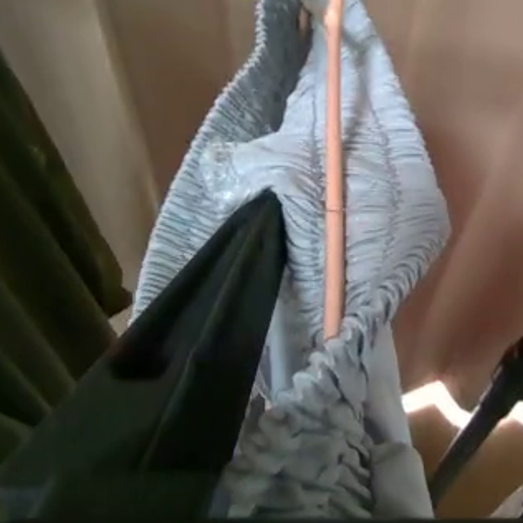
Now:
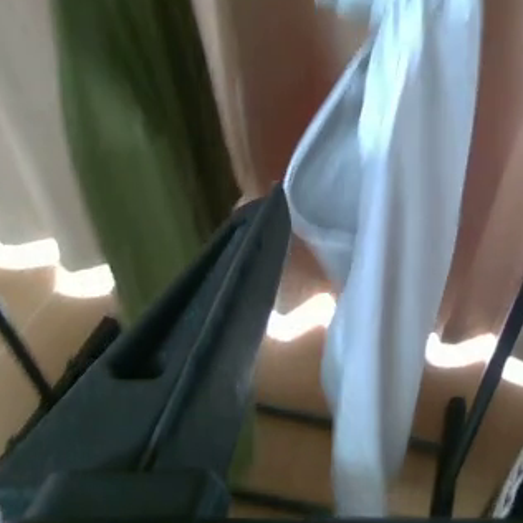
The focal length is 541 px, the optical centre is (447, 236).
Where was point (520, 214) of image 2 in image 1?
[465, 301]
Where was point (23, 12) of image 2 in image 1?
out of view
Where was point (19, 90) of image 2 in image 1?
out of view
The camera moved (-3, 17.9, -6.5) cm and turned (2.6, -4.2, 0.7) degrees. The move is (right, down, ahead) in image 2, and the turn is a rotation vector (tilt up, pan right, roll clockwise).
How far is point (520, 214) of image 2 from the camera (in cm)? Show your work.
Same point in image 1: (465, 301)
Lens distortion: small
Corrected for the turn = (465, 301) rotated by (-2.6, 4.2, -0.7) degrees = (506, 326)
Shift in y = 326 - 214 = 112 px
Pixels from centre = 326 - 236 = 90 px
Depth = (focal length * move down - pixels from centre * move ahead) / shift = (541 * 17.9 - 90 * (-6.5)) / 112 = (9683.9 - (-585)) / 112 = 10268.9 / 112 = 91.7 cm
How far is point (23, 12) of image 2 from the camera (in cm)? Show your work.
Same point in image 1: out of view, so can't triangulate
Depth: about 63.4 cm
